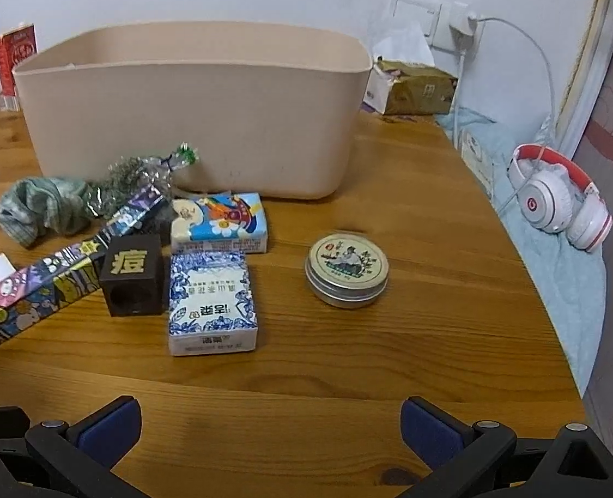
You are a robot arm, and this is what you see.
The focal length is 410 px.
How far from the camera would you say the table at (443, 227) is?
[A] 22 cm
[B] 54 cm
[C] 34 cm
[C] 34 cm
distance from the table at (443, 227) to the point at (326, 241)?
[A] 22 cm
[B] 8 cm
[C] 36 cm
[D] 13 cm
[D] 13 cm
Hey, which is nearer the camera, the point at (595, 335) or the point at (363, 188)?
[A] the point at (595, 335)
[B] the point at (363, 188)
[B] the point at (363, 188)
